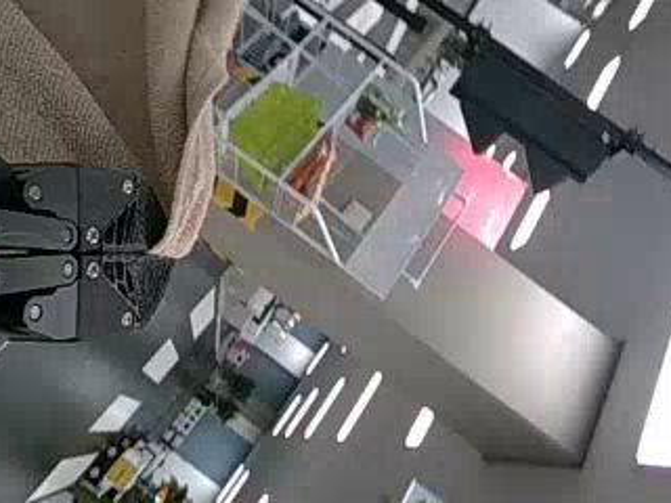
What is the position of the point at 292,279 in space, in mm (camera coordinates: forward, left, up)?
(2444, 233, -152)

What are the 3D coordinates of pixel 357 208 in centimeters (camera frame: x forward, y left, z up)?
(231.8, -10.9, 21.8)

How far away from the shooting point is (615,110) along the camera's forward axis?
518.5cm

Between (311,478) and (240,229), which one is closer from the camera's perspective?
(240,229)

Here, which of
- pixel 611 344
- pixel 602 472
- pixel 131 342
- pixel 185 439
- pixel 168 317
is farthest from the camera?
pixel 185 439

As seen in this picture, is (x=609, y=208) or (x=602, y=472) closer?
(x=602, y=472)

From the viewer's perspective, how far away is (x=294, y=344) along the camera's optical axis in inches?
534.09

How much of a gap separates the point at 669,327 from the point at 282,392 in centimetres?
1204.0

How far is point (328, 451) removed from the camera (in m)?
6.225

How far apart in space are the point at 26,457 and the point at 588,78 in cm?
887.9

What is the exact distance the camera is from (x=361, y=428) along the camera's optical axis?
561.8 centimetres

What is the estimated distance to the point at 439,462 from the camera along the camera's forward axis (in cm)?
333.2

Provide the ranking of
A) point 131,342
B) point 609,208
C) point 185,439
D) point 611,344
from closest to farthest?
point 611,344 < point 609,208 < point 131,342 < point 185,439

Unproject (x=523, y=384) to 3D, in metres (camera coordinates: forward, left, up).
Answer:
(2.185, -0.894, -0.636)

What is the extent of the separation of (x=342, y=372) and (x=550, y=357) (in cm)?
735.4

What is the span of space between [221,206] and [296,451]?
6719 millimetres

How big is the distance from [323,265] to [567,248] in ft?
8.732

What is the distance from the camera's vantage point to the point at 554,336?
2323mm

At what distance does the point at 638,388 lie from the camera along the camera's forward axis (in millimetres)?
2149

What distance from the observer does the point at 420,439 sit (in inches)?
152.71

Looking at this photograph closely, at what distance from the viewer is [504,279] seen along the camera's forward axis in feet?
7.757

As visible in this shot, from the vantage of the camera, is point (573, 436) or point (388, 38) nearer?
point (573, 436)

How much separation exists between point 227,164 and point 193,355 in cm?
770.8
